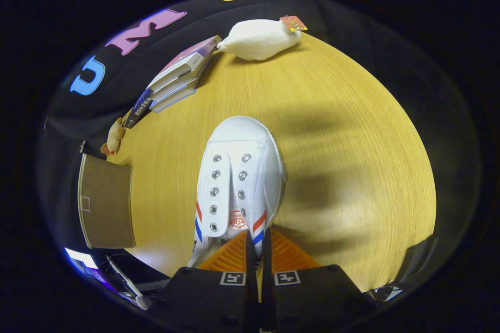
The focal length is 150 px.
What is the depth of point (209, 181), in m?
0.144
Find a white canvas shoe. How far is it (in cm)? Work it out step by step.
Location: (242, 177)
Edge pixels: (197, 189), (280, 198)
Apparent size = sqrt((280 - 197)^2 + (198 - 189)^2) = 83 px
Real size: about 8.5 cm
Depth = focal length * real size / apparent size = 150 * 8.5 / 83 = 15.4 cm
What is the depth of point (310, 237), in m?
0.136
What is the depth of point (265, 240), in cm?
11.8
